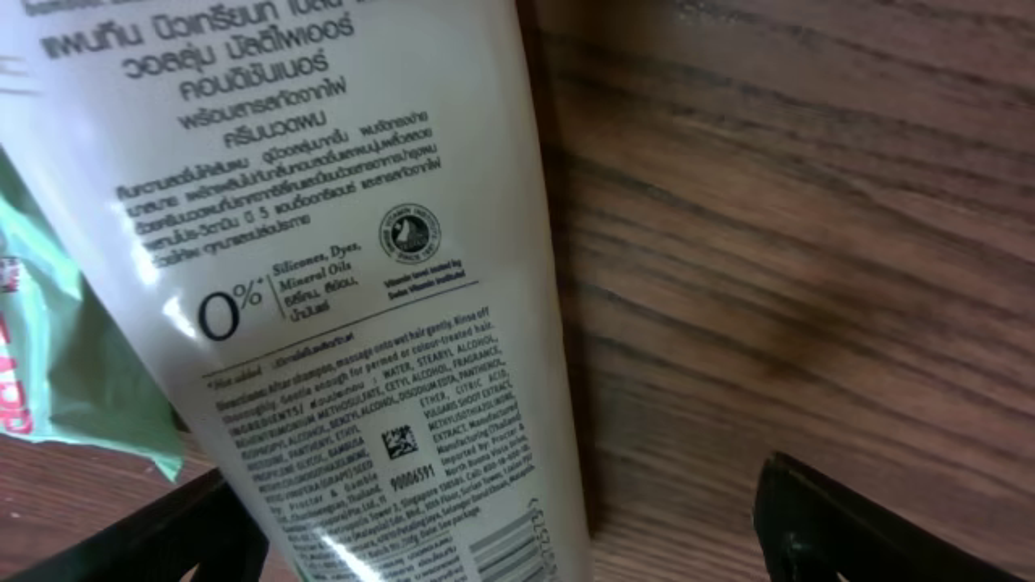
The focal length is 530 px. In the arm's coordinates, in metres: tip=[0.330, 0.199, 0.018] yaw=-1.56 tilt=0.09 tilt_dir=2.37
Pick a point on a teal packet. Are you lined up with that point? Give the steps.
Teal packet: pixel (81, 395)
Spot straight below the gripper: (511, 481)
Offset right in the picture ~ -0.086 m
Offset up in the picture ~ 0.009 m
Picture right, in the arm's axes = (cos(yaw), sin(yaw)) = (cos(-1.56), sin(-1.56)) = (0.011, -1.000)
Picture up, in the arm's axes = (-sin(yaw), cos(yaw)) = (1.000, 0.011)
Move = offset right * picture right + offset up * picture up = -0.086 * (0.011, -1.000) + 0.009 * (1.000, 0.011) = (0.008, 0.086) m
Goal = tip + move = (0.330, 0.199) + (0.008, 0.086) = (0.338, 0.285) m
Length of the move = sqrt(0.008**2 + 0.086**2) = 0.086 m
Lined up (within 0.02 m)? 0.086 >= 0.02, so no
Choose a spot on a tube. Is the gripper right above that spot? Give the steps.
Tube: pixel (275, 154)
Spot straight below the gripper: (511, 481)
Offset right in the picture ~ -0.029 m
Offset up in the picture ~ 0.060 m
Picture right, in the arm's axes = (cos(yaw), sin(yaw)) = (cos(-1.56), sin(-1.56)) = (0.011, -1.000)
Picture up, in the arm's axes = (-sin(yaw), cos(yaw)) = (1.000, 0.011)
Move = offset right * picture right + offset up * picture up = -0.029 * (0.011, -1.000) + 0.060 * (1.000, 0.011) = (0.060, 0.030) m
Goal = tip + move = (0.330, 0.199) + (0.060, 0.030) = (0.390, 0.229) m
Length of the move = sqrt(0.060**2 + 0.030**2) = 0.067 m
Lined up (within 0.02 m)? 0.067 >= 0.02, so no
